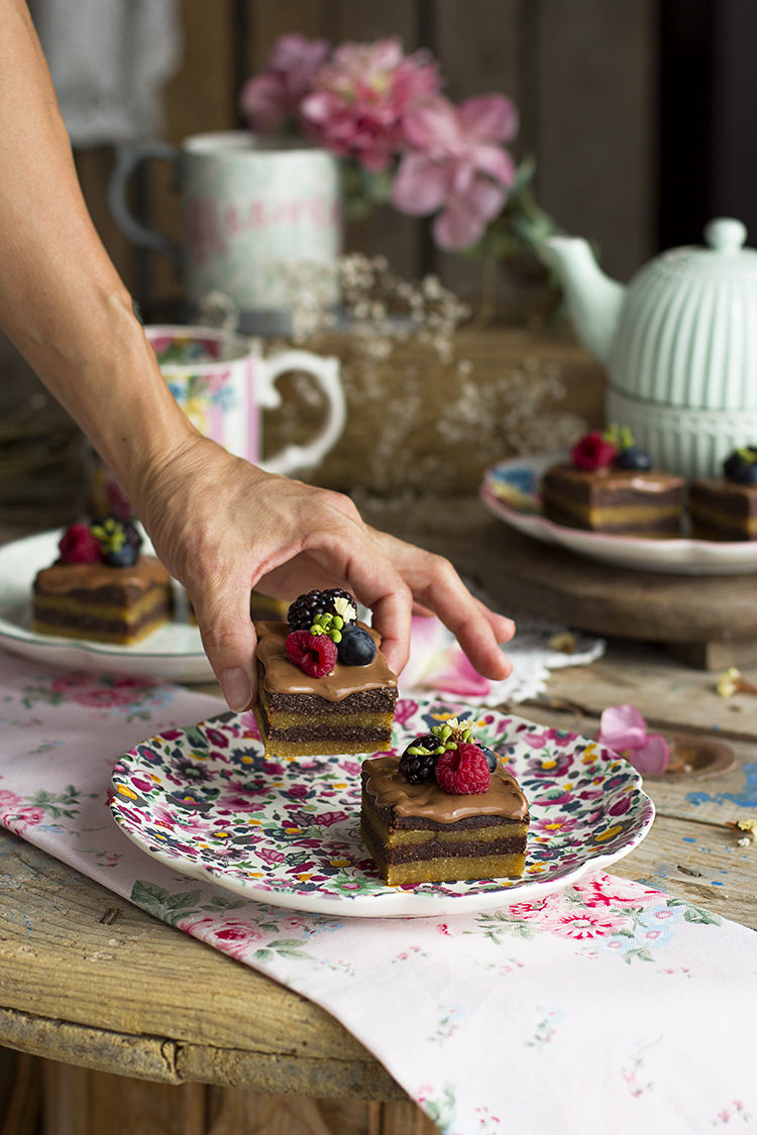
Query: The floral mug located at x=244, y=389 is how far from the camera (centimetres)? Format: JSON
Result: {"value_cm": 94.1}
Query: The chocolate topped dessert square located at x=322, y=683 is how far from the camera (centimetres)? Format: JSON
Result: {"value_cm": 65.1}
Query: The layered cake square located at x=443, y=811 is how far from the camera (centimetres)? Format: JSON
Result: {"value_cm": 61.2}
Query: The blackberry located at x=316, y=607 is how far from the camera (centimetres)? Format: JSON
Result: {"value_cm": 66.6}
Query: The white ceramic plate located at x=320, y=816 is how far from the camera (centimetres)? Format: JSON
Result: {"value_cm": 66.7}
Query: The point at x=743, y=769 is how far from the camera (centimetres)? Format: JSON
Result: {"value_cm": 73.5}
Query: What's the depth to the point at x=204, y=190 (centimetres)? Format: JSON
Result: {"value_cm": 105.5}
